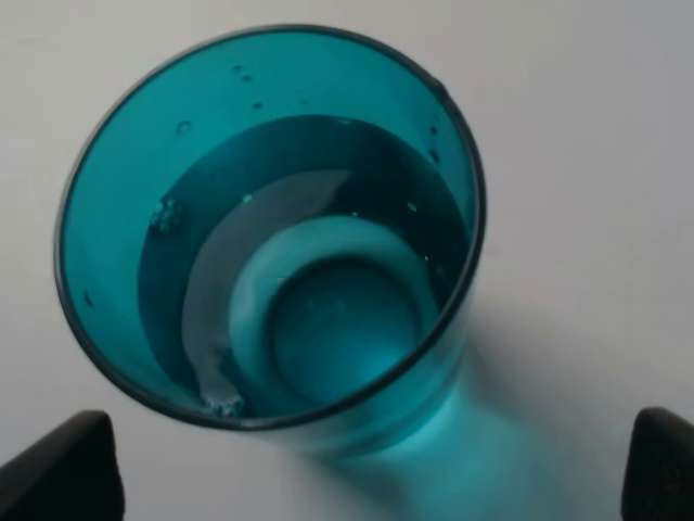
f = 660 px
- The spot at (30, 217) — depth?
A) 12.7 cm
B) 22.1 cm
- B) 22.1 cm
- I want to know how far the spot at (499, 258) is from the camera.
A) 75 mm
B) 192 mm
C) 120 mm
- B) 192 mm
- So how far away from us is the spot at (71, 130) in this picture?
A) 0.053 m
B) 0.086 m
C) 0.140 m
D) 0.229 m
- D) 0.229 m
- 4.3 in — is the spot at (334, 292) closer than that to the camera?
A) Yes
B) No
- B) No
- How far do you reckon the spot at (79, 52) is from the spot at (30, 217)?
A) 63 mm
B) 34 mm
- A) 63 mm
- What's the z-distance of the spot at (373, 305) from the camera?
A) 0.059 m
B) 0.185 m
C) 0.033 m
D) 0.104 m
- B) 0.185 m
